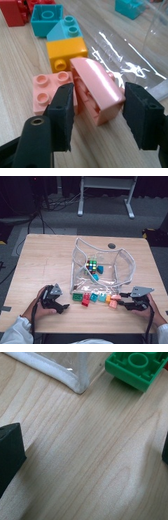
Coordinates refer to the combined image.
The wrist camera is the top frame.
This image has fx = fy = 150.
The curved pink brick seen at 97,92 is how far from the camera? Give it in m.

The range from the camera to the curved pink brick seen at 97,92 is 0.088 m.

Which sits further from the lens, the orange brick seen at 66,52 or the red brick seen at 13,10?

Between the red brick seen at 13,10 and the orange brick seen at 66,52, the more distant from the lens is the red brick.

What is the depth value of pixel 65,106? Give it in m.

Along the camera's viewing axis, pixel 65,106 is 0.071 m out.

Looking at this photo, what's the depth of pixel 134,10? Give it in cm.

Seen from the camera, pixel 134,10 lies at a depth of 19.4 cm.

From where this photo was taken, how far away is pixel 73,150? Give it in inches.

The camera sees pixel 73,150 at a depth of 4.4 in.

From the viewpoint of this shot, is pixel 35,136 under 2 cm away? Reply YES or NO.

NO

